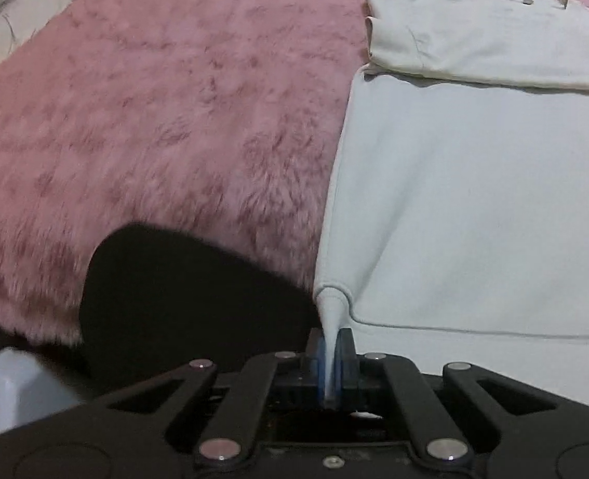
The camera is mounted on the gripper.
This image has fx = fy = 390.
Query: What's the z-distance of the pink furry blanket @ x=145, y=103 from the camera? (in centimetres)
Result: ~43.3 centimetres.
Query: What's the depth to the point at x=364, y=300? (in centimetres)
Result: ~23.0 centimetres.
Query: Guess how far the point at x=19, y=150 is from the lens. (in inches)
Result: ~18.1 inches.
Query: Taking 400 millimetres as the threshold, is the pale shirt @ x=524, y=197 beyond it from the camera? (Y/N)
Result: N.
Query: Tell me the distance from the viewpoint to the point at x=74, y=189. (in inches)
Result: ~15.0 inches.
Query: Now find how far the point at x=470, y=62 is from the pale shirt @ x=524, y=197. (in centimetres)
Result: ~19.7 centimetres.
